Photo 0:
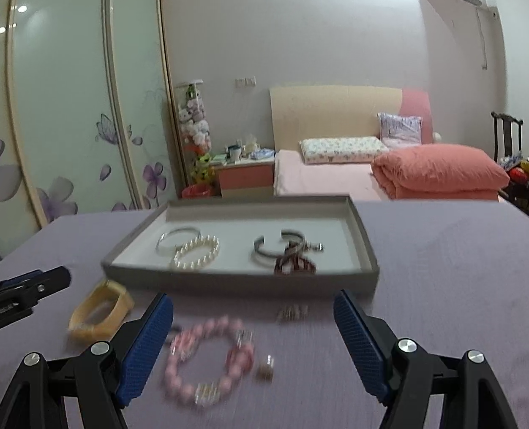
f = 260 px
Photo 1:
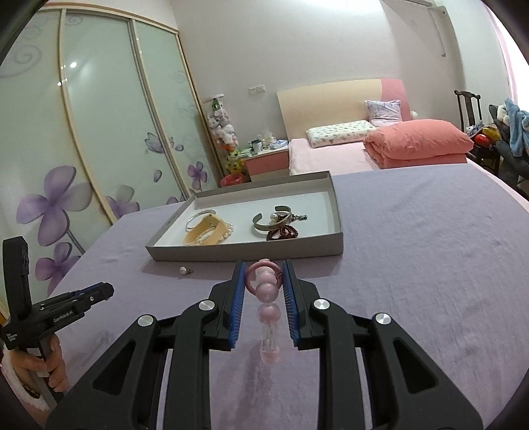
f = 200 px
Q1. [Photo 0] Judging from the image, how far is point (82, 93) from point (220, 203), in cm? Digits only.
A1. 122.7

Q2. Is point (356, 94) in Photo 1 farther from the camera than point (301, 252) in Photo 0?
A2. yes

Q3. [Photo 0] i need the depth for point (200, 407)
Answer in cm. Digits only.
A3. 14.8

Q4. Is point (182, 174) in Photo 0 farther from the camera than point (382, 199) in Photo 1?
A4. yes

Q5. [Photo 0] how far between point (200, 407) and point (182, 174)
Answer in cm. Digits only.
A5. 232.9

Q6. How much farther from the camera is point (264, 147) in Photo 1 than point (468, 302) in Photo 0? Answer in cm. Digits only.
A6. 182.7

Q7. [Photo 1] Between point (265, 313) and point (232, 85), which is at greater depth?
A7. point (232, 85)

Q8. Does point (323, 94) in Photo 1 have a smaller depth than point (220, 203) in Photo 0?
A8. no

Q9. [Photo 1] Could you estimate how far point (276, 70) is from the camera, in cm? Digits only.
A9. 174.8

